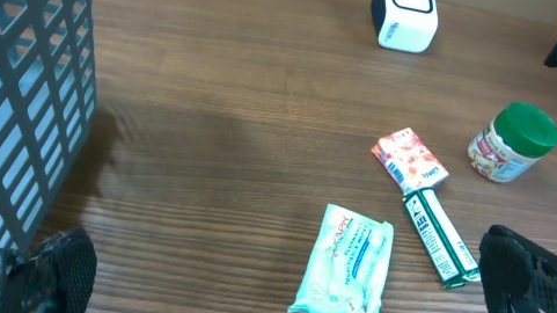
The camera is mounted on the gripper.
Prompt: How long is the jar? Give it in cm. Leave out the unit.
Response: 10

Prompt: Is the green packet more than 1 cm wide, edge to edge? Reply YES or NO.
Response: YES.

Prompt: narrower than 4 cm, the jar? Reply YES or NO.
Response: NO.

